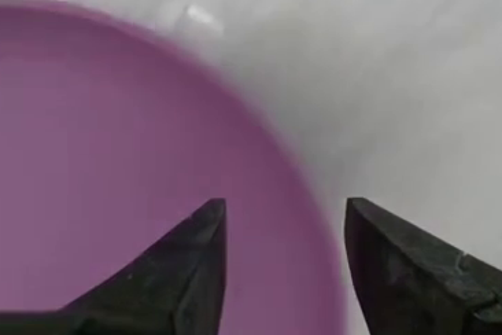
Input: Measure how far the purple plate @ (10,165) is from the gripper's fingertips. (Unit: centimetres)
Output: The Euclidean distance from the gripper fingertips to the purple plate @ (10,165) is 10.8 centimeters.
